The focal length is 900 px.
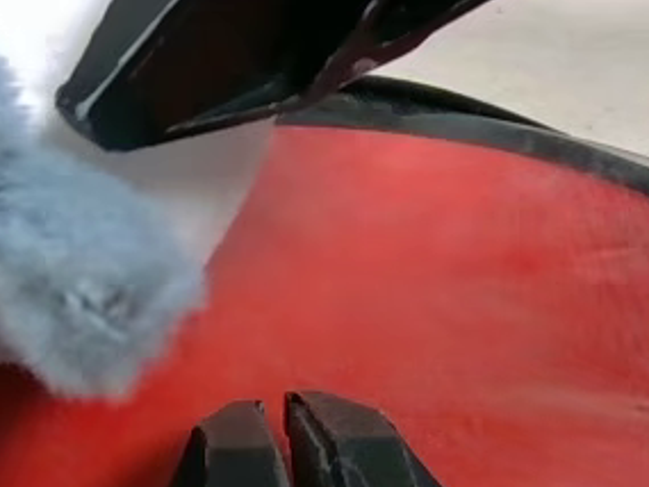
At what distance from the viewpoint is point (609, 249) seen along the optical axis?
0.453 feet

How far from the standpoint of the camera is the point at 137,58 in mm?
71

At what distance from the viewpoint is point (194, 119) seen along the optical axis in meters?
0.083

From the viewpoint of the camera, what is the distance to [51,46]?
76 mm

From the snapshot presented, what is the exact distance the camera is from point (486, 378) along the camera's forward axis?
0.117m

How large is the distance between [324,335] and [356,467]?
0.143ft

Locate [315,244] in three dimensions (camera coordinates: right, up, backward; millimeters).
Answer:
(-2, 0, -128)

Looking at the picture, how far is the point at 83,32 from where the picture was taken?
0.262 ft

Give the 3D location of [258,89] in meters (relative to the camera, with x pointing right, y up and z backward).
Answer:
(-0.007, 0.014, -0.087)

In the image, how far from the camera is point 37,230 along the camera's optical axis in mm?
70

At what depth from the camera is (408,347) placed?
0.119m

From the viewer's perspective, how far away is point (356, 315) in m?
0.122

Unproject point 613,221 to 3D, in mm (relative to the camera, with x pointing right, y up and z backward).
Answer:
(44, 3, -146)

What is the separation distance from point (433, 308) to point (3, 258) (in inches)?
2.72

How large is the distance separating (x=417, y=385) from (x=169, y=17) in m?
0.060

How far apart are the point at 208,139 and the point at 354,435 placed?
35 millimetres

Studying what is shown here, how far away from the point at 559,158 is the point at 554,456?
5.7 centimetres

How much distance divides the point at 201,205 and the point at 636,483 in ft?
0.205
